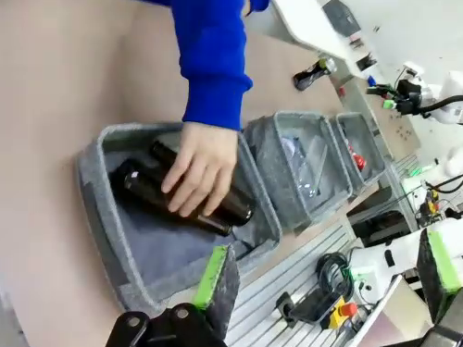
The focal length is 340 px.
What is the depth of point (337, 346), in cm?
85.3
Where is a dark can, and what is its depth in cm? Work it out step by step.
Location: (325, 66)
Edge pixels: (295, 84), (333, 61)
Size in the image = √((333 − 295)² + (84 − 61)²) = 44 px
Real size ≈ 13.5 cm
Distance from the camera = focal length × real size / size in the image = 340 × 13.5 / 44 = 104.3 cm
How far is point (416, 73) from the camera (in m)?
0.980
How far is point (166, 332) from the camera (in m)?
0.092
